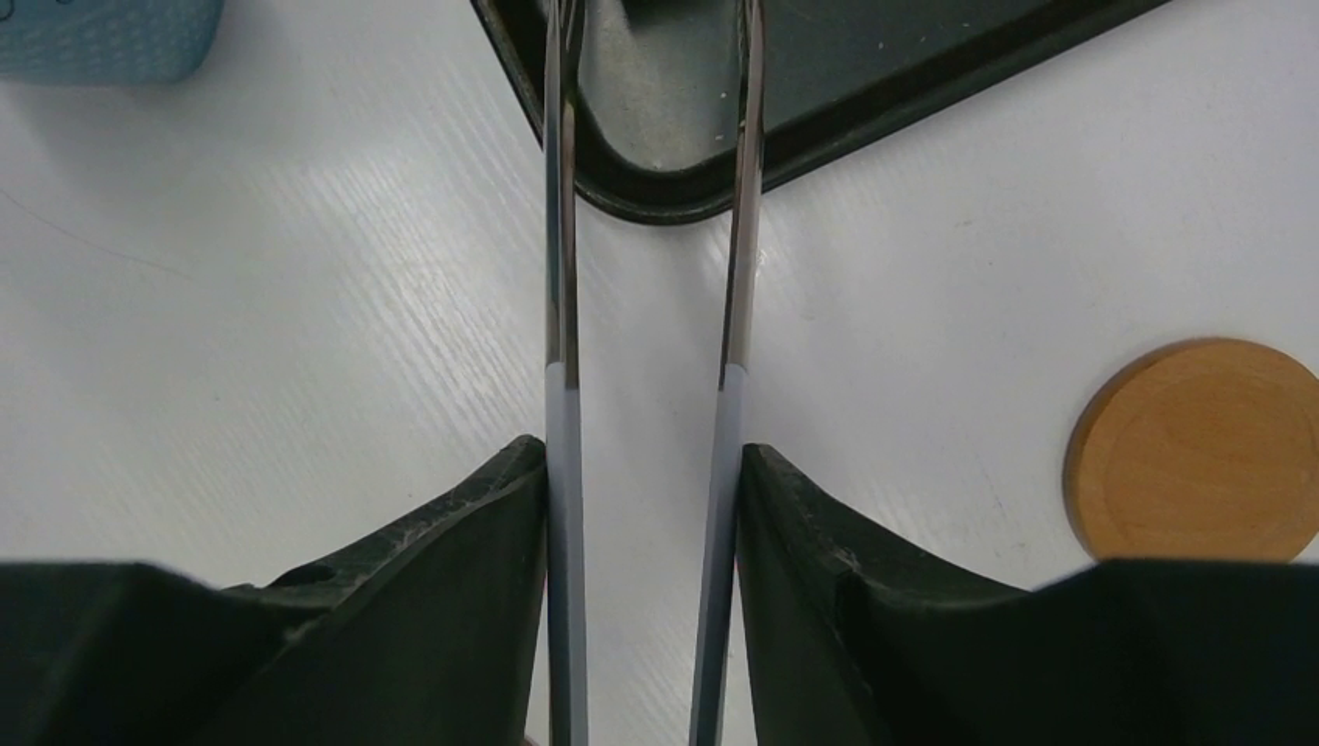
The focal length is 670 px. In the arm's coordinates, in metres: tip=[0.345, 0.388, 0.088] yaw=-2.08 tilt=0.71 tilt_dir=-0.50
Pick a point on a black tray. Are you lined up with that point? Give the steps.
Black tray: at (876, 61)
Going straight down, the gripper lands at: (647, 388)
Gap right in the picture ~ 0.068 m
Gap up in the picture ~ 0.102 m
Picture right, in the arm's axes = (cos(yaw), sin(yaw)) = (cos(-2.08), sin(-2.08)) = (-0.487, -0.873)
Picture up, in the arm's axes = (-sin(yaw), cos(yaw)) = (0.873, -0.487)
Move = gap right * picture right + gap up * picture up = 0.068 * (-0.487, -0.873) + 0.102 * (0.873, -0.487) = (0.056, -0.109) m
New position = tip + move = (0.345, 0.388) + (0.056, -0.109) = (0.401, 0.279) m
Length of the move = sqrt(0.056**2 + (-0.109)**2) = 0.123 m
Lined up (within 0.02 m)? 0.123 >= 0.02, so no
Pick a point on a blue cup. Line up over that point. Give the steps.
Blue cup: at (75, 42)
Going straight down, the gripper lands at: (647, 388)
Gap right in the picture ~ -0.131 m
Gap up in the picture ~ 0.089 m
Picture right, in the arm's axes = (cos(yaw), sin(yaw)) = (cos(-2.08), sin(-2.08)) = (-0.487, -0.873)
Picture up, in the arm's axes = (-sin(yaw), cos(yaw)) = (0.873, -0.487)
Move = gap right * picture right + gap up * picture up = -0.131 * (-0.487, -0.873) + 0.089 * (0.873, -0.487) = (0.141, 0.071) m
New position = tip + move = (0.345, 0.388) + (0.141, 0.071) = (0.486, 0.459) m
Length of the move = sqrt(0.141**2 + 0.071**2) = 0.158 m
Lined up before the move (within 0.02 m)? 0.158 >= 0.02, so no
